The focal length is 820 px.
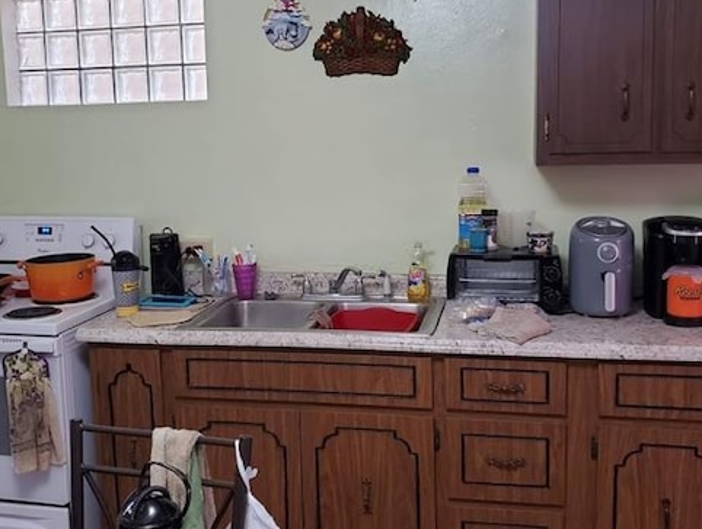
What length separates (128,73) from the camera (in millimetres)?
3029

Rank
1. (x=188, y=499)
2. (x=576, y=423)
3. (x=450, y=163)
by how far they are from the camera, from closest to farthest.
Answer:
(x=188, y=499)
(x=576, y=423)
(x=450, y=163)

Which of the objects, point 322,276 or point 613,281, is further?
point 322,276

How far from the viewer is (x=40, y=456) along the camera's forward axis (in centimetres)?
251

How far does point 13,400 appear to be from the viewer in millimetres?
2468

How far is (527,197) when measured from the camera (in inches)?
109

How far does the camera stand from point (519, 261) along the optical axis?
262 cm

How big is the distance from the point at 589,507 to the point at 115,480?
1.44 meters

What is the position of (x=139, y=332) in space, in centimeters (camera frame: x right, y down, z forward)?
(-65, 21, 250)

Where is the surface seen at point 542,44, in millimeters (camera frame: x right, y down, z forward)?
(572, -657, 2436)

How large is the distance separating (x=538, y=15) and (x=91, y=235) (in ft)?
5.70

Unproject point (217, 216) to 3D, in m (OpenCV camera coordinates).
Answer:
(-0.49, -0.18, 3.00)

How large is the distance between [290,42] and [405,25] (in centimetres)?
41

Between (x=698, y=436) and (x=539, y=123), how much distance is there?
99 centimetres

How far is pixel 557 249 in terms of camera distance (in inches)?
105

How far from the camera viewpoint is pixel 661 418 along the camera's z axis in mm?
2213

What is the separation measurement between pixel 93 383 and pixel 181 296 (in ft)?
1.50

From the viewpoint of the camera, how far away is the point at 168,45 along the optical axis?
9.78 feet

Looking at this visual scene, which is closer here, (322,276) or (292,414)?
(292,414)

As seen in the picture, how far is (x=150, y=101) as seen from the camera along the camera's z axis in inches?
118

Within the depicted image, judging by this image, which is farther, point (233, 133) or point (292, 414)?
point (233, 133)

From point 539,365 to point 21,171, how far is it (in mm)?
2074

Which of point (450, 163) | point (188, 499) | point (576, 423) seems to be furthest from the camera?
point (450, 163)
